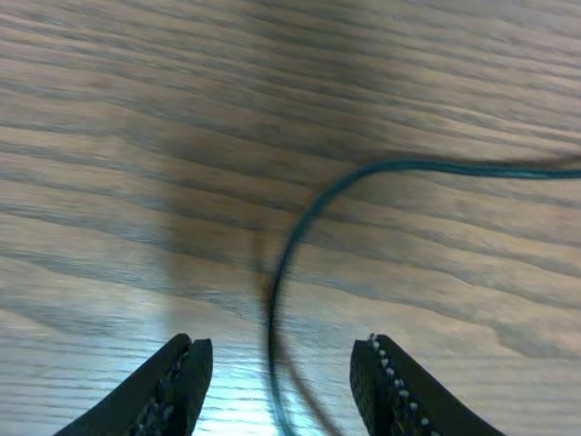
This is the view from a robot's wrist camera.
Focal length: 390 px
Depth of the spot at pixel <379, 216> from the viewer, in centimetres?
15.1cm or so.
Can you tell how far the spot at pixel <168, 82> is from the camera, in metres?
Close to 0.140m.
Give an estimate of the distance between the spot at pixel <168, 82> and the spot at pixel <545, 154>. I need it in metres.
0.151m
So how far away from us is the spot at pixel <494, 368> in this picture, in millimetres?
That's 157mm.
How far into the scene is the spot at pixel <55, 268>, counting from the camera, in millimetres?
The camera is 134mm from the spot at pixel <55, 268>.
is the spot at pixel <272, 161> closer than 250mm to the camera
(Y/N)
Y
